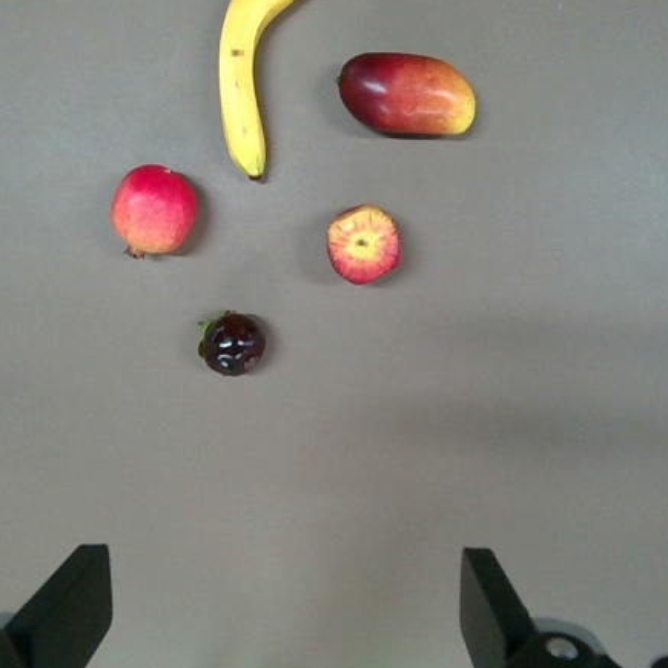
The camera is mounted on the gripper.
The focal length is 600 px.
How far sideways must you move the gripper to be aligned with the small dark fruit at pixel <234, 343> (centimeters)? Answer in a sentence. The left-right offset of the small dark fruit at pixel <234, 343> with respect to the end effector is 7.3 cm to the left.
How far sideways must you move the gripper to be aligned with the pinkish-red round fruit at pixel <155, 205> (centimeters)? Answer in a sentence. The left-right offset of the pinkish-red round fruit at pixel <155, 205> with respect to the end effector is 13.5 cm to the left.
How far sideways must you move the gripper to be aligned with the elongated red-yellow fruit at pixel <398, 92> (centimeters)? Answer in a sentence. The left-right offset of the elongated red-yellow fruit at pixel <398, 92> with respect to the end effector is 7.4 cm to the right.
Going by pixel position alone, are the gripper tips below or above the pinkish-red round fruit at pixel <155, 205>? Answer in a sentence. The gripper tips appear below the pinkish-red round fruit at pixel <155, 205> in the image.
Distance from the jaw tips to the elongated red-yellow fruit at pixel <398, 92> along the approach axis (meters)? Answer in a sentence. Along the tool axis, the elongated red-yellow fruit at pixel <398, 92> sits beyond the tool tip by 0.360 m.
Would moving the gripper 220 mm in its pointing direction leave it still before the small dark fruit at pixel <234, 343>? Yes
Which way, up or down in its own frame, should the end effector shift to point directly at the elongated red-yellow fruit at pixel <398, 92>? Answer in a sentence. For pointing at the elongated red-yellow fruit at pixel <398, 92>, the required vertical shift in the end effector's frame is up.
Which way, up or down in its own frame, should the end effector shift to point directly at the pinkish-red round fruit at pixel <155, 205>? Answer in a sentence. In the gripper's own frame, pointing straight at the pinkish-red round fruit at pixel <155, 205> requires the gripper to move up.
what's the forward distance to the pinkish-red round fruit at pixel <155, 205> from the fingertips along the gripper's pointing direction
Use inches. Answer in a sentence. Along the gripper's pointing direction, the pinkish-red round fruit at pixel <155, 205> lies ahead of the fingertips by 14.4 in.
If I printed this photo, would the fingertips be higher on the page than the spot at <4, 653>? Yes.
